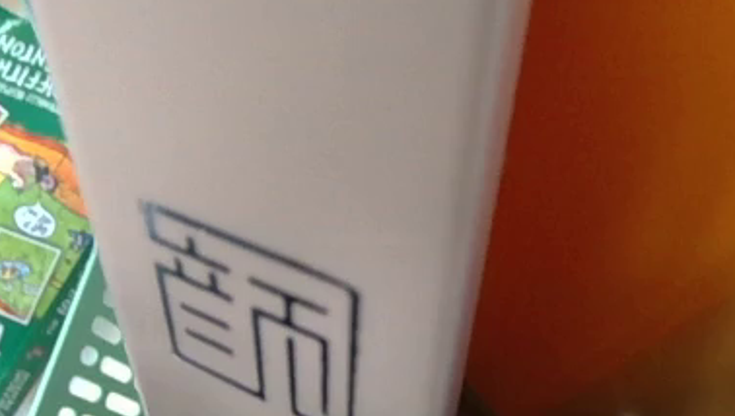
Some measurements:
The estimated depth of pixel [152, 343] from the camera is 6.4 cm.
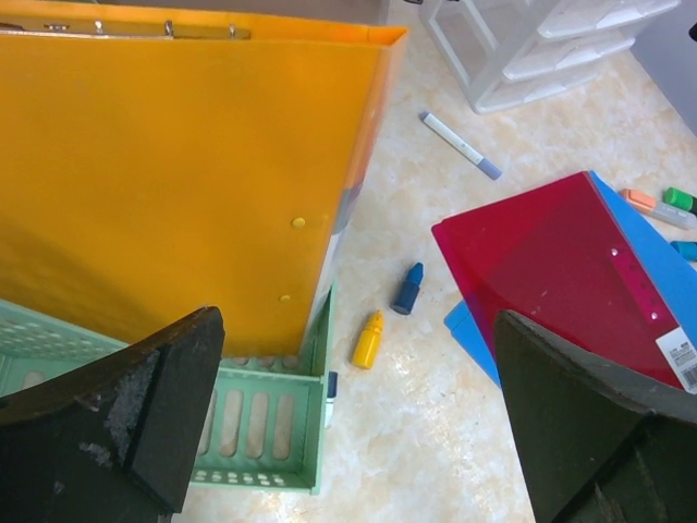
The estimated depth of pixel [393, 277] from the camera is 51.1 cm.
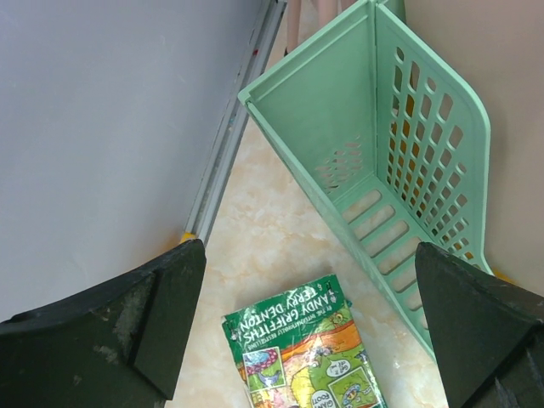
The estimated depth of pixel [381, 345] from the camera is 38.4 cm.
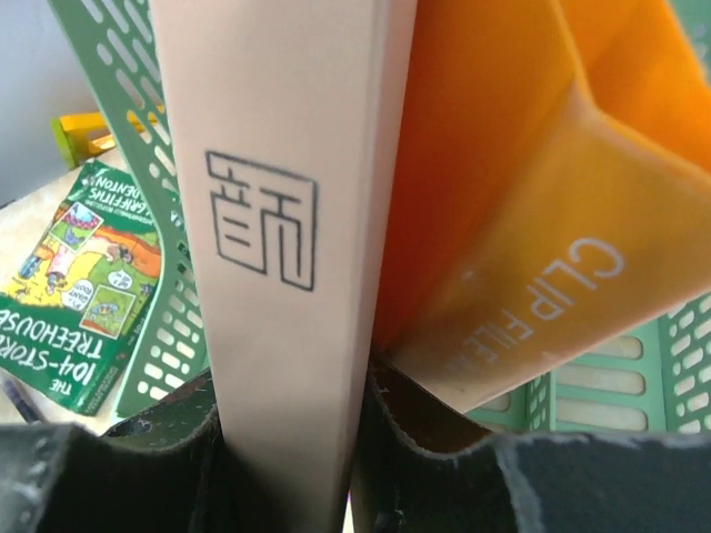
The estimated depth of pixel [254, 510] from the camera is 9.7 cm.
